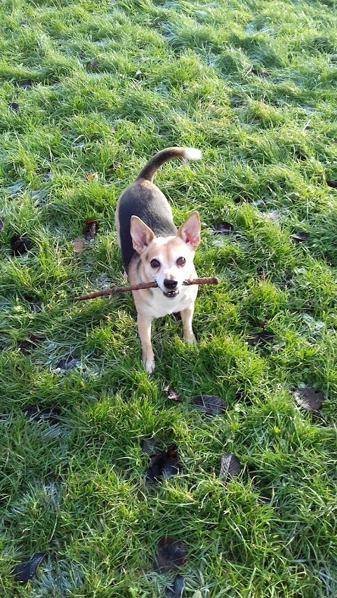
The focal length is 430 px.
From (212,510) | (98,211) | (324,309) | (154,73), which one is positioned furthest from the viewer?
(154,73)

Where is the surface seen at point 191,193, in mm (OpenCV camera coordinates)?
(211, -980, 3930)

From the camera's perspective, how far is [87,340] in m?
3.00

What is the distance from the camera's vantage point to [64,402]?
2719 millimetres

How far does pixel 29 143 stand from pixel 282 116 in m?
2.69

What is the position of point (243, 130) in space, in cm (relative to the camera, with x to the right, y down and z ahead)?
(78, -175, 441)

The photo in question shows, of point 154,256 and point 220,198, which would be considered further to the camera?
point 220,198

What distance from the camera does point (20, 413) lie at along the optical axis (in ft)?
8.71

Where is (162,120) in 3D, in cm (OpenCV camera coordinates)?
(-6, -192, 457)

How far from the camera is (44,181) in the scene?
13.6 ft

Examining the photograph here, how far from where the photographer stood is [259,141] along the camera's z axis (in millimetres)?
4258

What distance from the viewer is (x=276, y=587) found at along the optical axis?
197 cm

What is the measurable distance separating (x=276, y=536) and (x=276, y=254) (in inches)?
80.2

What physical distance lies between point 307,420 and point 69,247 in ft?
7.54

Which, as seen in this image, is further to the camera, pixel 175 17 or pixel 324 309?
pixel 175 17

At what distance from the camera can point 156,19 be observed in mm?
6129

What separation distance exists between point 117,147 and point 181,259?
2315 millimetres

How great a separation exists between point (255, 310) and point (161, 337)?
28.3 inches

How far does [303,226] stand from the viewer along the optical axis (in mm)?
3615

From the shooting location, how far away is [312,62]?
5.28 metres

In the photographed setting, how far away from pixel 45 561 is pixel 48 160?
3574mm

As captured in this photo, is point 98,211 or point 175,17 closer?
point 98,211

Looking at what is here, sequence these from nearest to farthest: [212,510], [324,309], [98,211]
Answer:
1. [212,510]
2. [324,309]
3. [98,211]
